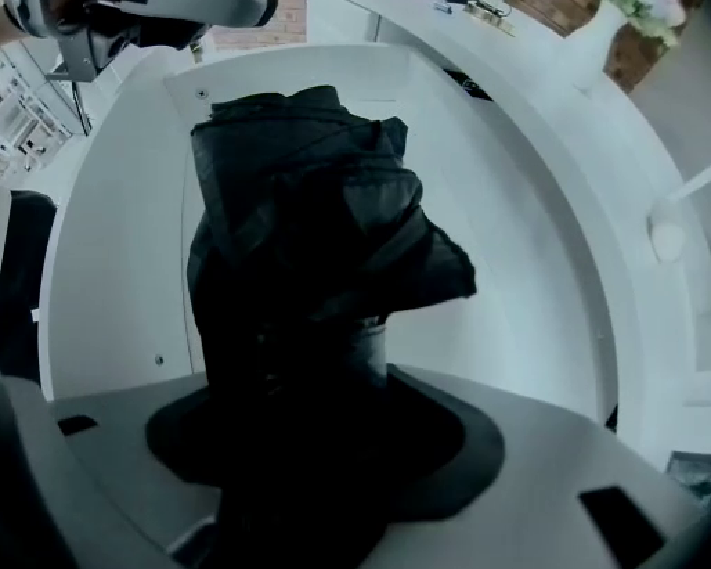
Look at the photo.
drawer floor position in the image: column 512, row 233
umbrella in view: Yes
